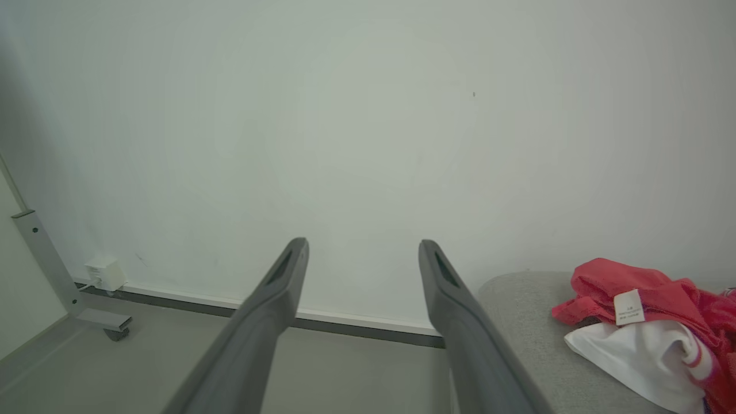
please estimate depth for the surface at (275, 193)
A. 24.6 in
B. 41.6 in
A. 24.6 in
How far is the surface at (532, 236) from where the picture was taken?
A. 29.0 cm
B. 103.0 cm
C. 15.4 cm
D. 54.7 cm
D. 54.7 cm
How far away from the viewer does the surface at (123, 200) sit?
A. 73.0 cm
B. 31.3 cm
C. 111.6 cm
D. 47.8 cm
A. 73.0 cm
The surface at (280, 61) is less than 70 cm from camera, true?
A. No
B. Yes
B. Yes
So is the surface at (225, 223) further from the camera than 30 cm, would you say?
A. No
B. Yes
B. Yes
